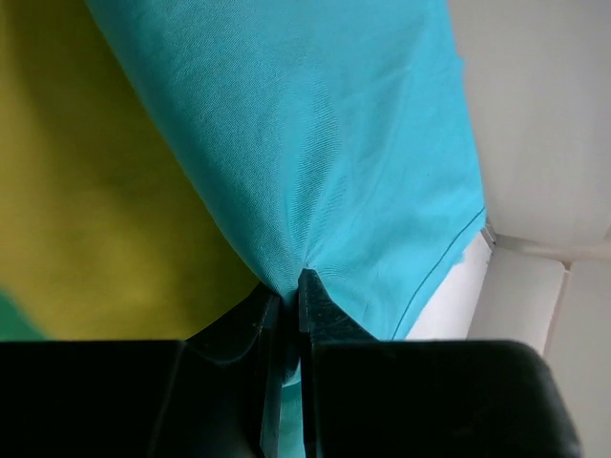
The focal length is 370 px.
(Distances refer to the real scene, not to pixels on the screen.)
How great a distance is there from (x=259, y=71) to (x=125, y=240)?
102 mm

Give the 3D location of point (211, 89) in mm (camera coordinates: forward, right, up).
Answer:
(148, -39, 58)

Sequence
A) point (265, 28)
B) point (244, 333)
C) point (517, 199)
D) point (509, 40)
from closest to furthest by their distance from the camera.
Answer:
1. point (244, 333)
2. point (265, 28)
3. point (509, 40)
4. point (517, 199)

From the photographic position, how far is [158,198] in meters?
0.185

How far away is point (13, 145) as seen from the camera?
5.72 inches

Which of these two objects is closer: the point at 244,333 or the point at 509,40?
the point at 244,333

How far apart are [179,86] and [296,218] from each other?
72 millimetres

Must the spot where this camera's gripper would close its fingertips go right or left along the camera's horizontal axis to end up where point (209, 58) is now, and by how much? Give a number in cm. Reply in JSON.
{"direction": "left", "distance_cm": 3.3}

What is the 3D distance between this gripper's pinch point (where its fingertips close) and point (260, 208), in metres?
0.030

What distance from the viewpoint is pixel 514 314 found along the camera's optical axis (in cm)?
90.7

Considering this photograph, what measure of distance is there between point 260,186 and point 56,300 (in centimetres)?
10.5

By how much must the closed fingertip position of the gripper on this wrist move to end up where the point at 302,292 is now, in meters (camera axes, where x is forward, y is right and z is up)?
(-0.036, 0.004, -0.001)

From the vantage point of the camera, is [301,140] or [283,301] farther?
[301,140]

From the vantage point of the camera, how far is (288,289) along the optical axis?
0.439ft

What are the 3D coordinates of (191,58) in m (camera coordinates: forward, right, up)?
(0.143, -0.045, 0.068)

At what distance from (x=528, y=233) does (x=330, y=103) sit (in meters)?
0.850

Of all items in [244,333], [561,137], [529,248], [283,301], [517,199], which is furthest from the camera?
[529,248]

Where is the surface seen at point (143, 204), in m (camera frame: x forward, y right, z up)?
(0.182, -0.081, 0.015)

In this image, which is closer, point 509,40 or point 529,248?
point 509,40

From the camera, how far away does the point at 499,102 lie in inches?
20.58

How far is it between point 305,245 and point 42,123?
0.397ft

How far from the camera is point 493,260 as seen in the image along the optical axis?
983 millimetres

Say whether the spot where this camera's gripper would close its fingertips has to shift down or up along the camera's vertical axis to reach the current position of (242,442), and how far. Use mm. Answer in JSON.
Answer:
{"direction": "down", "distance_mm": 21}

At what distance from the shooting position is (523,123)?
0.546m

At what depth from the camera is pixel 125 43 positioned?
0.449 feet

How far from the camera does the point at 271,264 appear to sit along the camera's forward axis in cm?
14.2

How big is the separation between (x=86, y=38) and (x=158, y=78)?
1.64 inches
